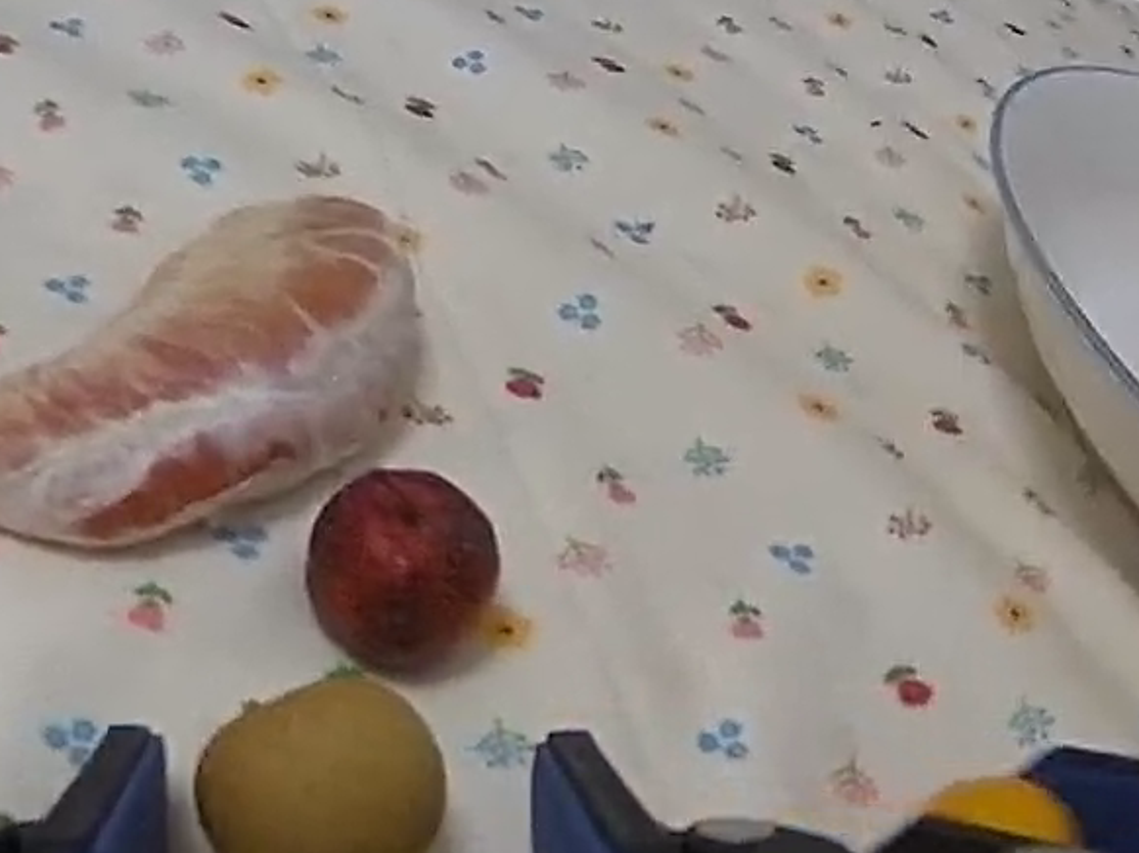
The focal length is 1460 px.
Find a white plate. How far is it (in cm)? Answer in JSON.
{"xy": [1130, 177], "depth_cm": 31.8}
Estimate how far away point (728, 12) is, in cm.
37.8
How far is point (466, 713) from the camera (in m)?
0.189
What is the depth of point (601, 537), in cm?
21.9
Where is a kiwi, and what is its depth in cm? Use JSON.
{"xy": [325, 787], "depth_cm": 15.4}
